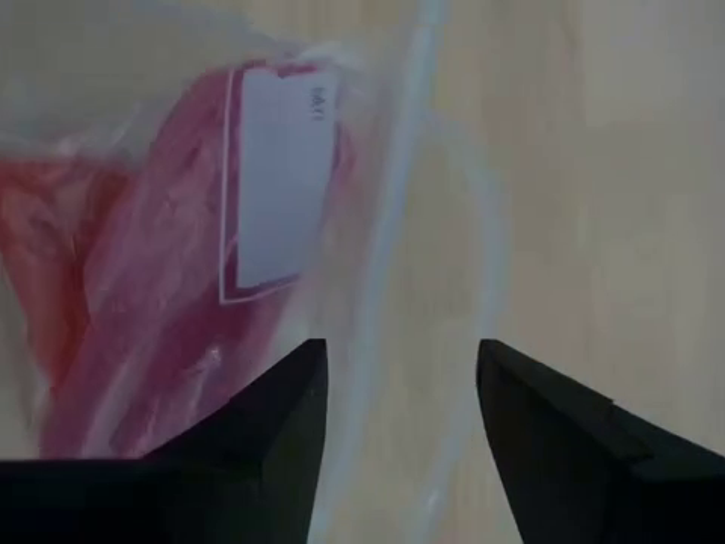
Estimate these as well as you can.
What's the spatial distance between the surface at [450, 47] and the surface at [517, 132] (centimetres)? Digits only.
4.1

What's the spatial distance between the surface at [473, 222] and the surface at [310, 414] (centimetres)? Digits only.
13.2

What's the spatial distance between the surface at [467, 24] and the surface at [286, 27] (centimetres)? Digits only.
6.7

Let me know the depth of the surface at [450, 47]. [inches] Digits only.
7.2

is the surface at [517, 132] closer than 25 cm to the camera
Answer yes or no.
yes

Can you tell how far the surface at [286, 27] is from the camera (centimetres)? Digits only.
16.9

